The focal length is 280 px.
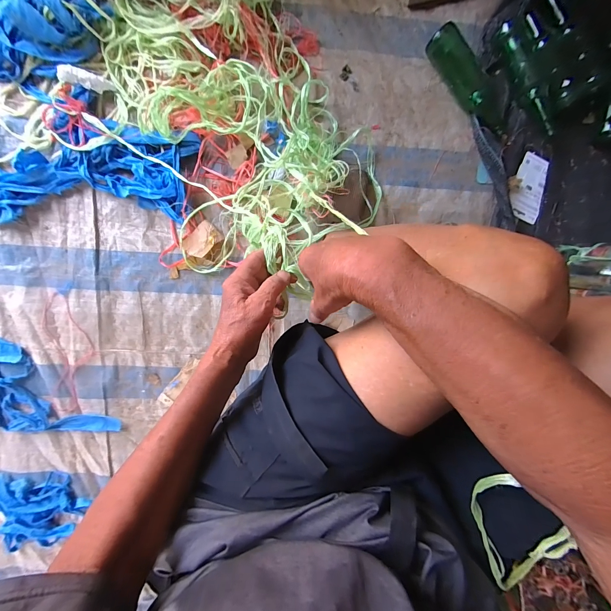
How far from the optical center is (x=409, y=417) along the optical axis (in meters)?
0.258

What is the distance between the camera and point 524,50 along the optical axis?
710 mm

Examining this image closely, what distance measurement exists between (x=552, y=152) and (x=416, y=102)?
1.343 feet

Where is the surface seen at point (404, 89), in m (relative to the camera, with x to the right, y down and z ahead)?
(0.251, -0.547, 0.723)

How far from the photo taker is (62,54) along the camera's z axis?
650 millimetres

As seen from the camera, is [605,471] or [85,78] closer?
[605,471]

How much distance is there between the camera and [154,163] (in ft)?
2.144

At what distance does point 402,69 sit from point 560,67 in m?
0.393

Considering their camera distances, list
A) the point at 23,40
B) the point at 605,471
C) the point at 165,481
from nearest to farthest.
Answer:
the point at 605,471 < the point at 165,481 < the point at 23,40

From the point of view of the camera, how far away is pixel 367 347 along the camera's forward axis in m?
0.276

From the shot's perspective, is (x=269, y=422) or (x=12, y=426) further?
(x=12, y=426)

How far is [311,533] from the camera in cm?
26.7

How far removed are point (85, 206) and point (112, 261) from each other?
143mm

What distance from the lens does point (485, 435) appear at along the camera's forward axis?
0.651 feet

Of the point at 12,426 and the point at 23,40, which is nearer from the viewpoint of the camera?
the point at 23,40

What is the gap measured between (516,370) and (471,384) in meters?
0.027

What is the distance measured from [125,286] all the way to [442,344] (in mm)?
749

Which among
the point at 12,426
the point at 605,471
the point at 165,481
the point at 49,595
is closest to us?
the point at 605,471

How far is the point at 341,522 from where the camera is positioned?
26.9 centimetres

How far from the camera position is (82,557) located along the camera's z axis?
0.244 meters

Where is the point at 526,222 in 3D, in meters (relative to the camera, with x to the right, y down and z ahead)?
(0.608, -0.228, 0.784)

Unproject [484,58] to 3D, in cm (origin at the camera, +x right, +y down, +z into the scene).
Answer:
(47.0, -64.9, 74.9)

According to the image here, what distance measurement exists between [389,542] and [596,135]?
1.113m
